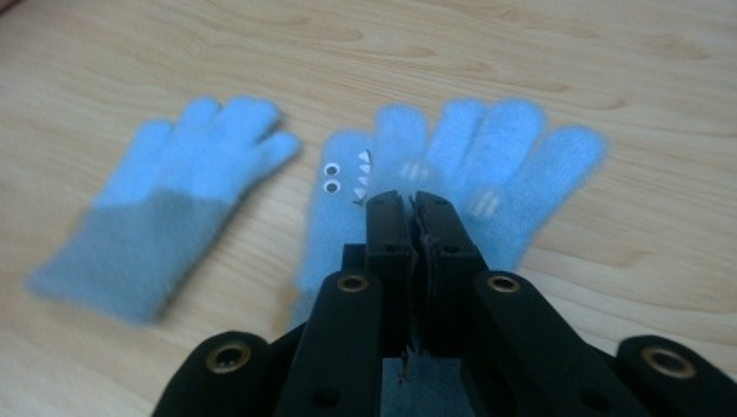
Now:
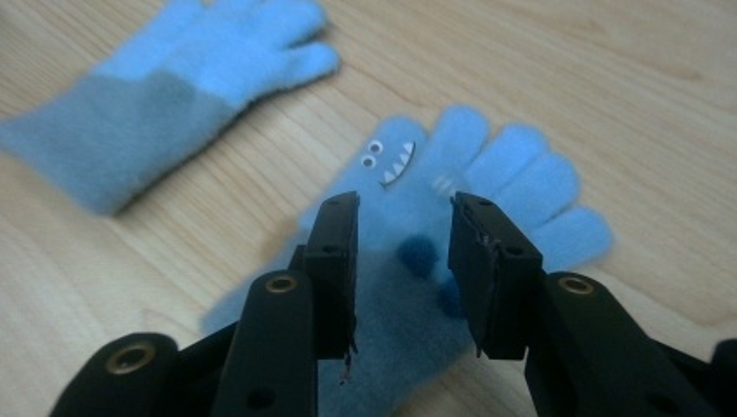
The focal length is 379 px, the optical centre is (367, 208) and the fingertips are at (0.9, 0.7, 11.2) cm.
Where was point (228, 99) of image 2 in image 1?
[223, 198]
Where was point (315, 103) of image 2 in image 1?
[290, 181]
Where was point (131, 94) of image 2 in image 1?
[139, 217]
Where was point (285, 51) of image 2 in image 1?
[256, 146]
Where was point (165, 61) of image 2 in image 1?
[159, 181]
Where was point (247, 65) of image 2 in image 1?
[228, 165]
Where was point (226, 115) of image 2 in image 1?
[225, 211]
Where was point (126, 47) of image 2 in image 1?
[116, 178]
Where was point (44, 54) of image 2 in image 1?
[39, 202]
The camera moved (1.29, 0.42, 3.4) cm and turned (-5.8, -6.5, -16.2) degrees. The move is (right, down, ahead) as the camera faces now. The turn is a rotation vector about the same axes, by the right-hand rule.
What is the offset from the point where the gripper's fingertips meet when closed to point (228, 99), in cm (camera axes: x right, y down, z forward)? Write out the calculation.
In image 1: (223, 198)
Lens distortion: small
Without the rotation = (223, 198) rotated by (5.8, 6.5, 16.2) degrees = (282, 128)
Disparity in x = 282 - 228 = 54 px
Pixels from centre = 282 - 367 = -85 px
Depth = (focal length * move right - pixels from centre * move ahead) / disparity = (379 * 1.29 - (-85) * 3.4) / 54 = (488.91 - (-289)) / 54 = 777.91 / 54 = 14.4 cm
Right of the camera = (x - centre x) * depth / focal length = (228 - 367) * 14.4 / 379 = -5.3 cm
Down from the camera = (y - centre y) * depth / focal length = (99 - 208) * 14.4 / 379 = -4.1 cm
From the fingertips = (right, down, depth) - fingertips = (-5.3, -4.1, 14.4) - (0.9, 0.7, 11.2) = (-6.2, -4.8, 3.2) cm
Would closing now pinch that exact spot? no
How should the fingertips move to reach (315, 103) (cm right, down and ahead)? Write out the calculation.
In image 1: (290, 181)
Lens distortion: small
Without the rotation = (290, 181) rotated by (5.8, 6.5, 16.2) degrees = (349, 129)
Disparity in x = 349 - 315 = 34 px
Pixels from centre = 349 - 367 = -18 px
Depth = (focal length * move right - pixels from centre * move ahead) / disparity = (379 * 1.29 - (-18) * 3.4) / 34 = (488.91 - (-61.2)) / 34 = 550.11 / 34 = 16.2 cm
Right of the camera = (x - centre x) * depth / focal length = (315 - 367) * 16.2 / 379 = -2.2 cm
Down from the camera = (y - centre y) * depth / focal length = (103 - 208) * 16.2 / 379 = -4.5 cm
From the fingertips = (right, down, depth) - fingertips = (-2.2, -4.5, 16.2) - (0.9, 0.7, 11.2) = (-3.1, -5.2, 5.0) cm
Would closing now pinch that exact spot? no
